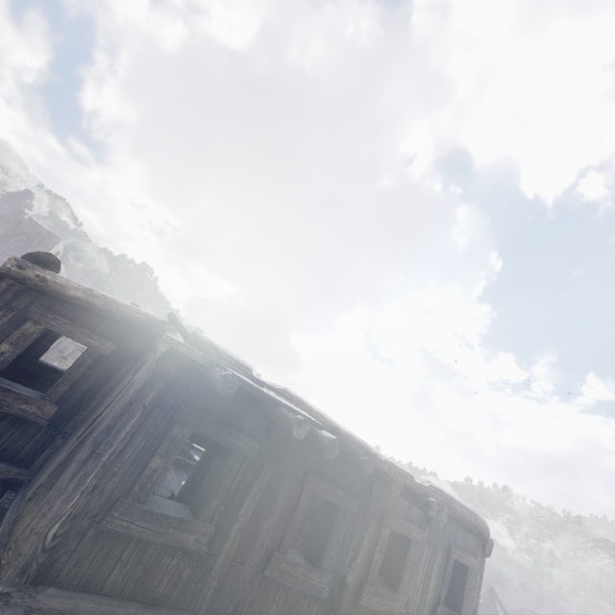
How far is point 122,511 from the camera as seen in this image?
343cm

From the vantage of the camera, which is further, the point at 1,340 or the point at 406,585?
the point at 406,585

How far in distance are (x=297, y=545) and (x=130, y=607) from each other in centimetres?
683

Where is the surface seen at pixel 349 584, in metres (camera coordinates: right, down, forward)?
(0.71, 4.69, 5.20)

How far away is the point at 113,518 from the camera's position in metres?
3.38

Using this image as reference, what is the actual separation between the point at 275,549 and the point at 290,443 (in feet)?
4.84

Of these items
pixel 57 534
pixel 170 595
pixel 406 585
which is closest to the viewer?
pixel 57 534

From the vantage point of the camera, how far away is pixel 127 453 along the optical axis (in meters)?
3.59

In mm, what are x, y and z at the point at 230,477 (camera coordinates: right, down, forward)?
(-1059, 2323, 4211)

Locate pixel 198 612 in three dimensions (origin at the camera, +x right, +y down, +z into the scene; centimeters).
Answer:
(-136, 380, 383)

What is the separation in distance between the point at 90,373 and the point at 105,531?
112 inches

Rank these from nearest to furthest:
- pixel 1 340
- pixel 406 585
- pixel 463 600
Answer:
pixel 1 340, pixel 406 585, pixel 463 600

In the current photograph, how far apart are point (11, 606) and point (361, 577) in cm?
491

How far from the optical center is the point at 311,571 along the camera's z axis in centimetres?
474

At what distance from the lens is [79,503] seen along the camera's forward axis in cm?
324

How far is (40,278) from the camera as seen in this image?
196 inches

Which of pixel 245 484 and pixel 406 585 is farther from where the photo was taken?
pixel 406 585

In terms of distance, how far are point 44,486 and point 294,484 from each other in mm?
3200

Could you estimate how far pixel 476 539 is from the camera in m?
7.47

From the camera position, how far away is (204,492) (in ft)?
13.7

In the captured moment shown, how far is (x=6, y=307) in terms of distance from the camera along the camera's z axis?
188 inches

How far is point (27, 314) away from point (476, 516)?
10.3 metres

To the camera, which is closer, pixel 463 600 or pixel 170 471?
pixel 463 600
